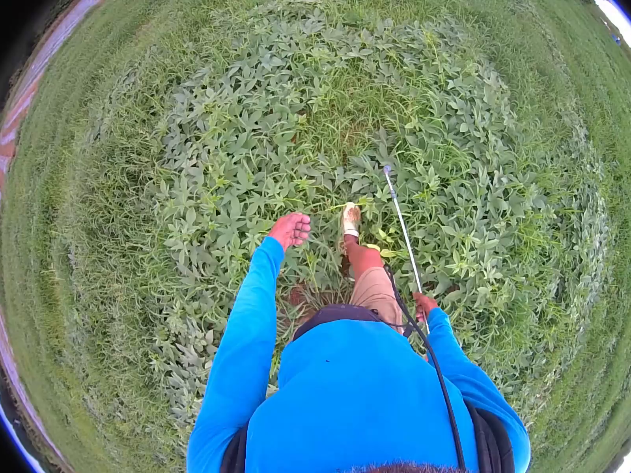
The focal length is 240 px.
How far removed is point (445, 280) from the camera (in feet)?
3.265

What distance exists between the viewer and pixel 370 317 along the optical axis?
0.558 m

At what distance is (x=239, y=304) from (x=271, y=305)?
7.0cm

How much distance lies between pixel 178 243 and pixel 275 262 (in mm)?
663

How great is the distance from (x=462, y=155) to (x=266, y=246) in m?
1.001

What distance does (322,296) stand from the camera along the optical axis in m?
1.274

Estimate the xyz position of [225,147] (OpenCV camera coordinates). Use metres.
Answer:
(-0.451, -0.442, 1.094)

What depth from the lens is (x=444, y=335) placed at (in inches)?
19.52

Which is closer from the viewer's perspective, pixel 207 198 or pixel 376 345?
pixel 376 345

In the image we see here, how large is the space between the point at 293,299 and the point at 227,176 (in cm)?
77.7

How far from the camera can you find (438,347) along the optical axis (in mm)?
470

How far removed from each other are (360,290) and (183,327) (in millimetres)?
961

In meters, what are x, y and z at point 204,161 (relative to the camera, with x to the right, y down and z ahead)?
(-0.557, -0.376, 1.083)

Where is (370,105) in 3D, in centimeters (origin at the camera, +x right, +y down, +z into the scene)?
(30.2, -75.9, 122.4)

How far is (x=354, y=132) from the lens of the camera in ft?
4.121

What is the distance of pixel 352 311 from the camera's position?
0.562m

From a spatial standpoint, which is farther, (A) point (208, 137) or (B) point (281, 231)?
(A) point (208, 137)

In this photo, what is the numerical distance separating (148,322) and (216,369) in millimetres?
1203

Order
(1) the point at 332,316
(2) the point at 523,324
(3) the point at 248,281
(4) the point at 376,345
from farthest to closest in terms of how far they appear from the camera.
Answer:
(2) the point at 523,324 → (1) the point at 332,316 → (3) the point at 248,281 → (4) the point at 376,345

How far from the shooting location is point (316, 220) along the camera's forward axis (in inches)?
45.92

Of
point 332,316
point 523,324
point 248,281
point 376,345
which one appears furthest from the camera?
point 523,324

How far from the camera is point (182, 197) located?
0.964 metres
